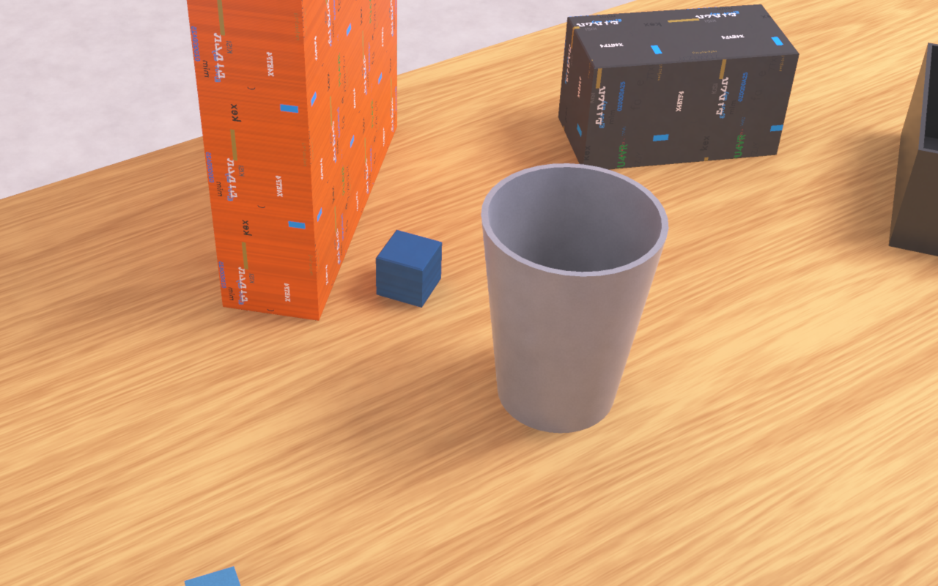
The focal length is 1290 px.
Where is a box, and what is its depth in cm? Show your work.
Location: (675, 86)
Edges: (560, 94), (793, 79)
Size in pixels = √((793 − 560)² + (94 − 79)²) = 233 px
Physical size ≈ 14.3 cm
Distance = focal length × physical size ÷ size in pixels = 1290 × 14.3 ÷ 233 = 79.2 cm
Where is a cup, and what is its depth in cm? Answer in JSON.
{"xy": [562, 312], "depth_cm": 56.3}
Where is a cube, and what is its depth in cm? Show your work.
Location: (408, 268)
Edges: (399, 300), (417, 235)
Size in pixels = √((417 − 399)² + (300 − 235)²) = 67 px
Physical size ≈ 3.6 cm
Distance = focal length × physical size ÷ size in pixels = 1290 × 3.6 ÷ 67 = 69.3 cm
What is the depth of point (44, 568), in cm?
55.4
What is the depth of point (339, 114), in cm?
66.2
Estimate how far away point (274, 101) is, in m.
0.597
